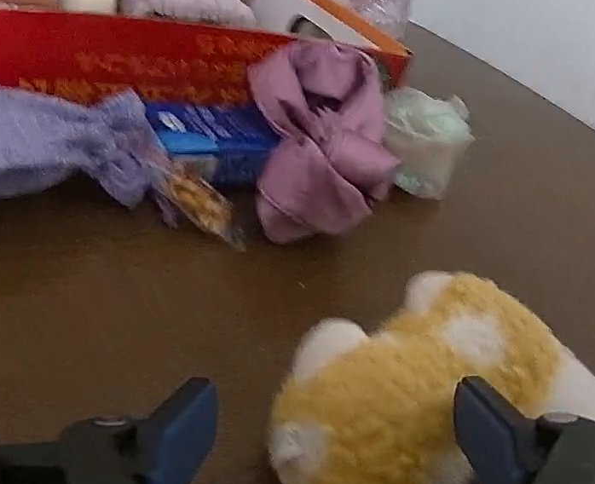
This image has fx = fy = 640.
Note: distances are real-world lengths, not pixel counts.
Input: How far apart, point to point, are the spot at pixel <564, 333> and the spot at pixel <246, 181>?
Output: ~0.18 metres.
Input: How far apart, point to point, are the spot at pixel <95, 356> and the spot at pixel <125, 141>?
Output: ~0.11 metres.
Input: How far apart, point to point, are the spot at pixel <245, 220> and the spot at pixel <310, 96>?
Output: ~0.08 metres.
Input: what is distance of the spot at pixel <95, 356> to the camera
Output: ~0.20 metres.
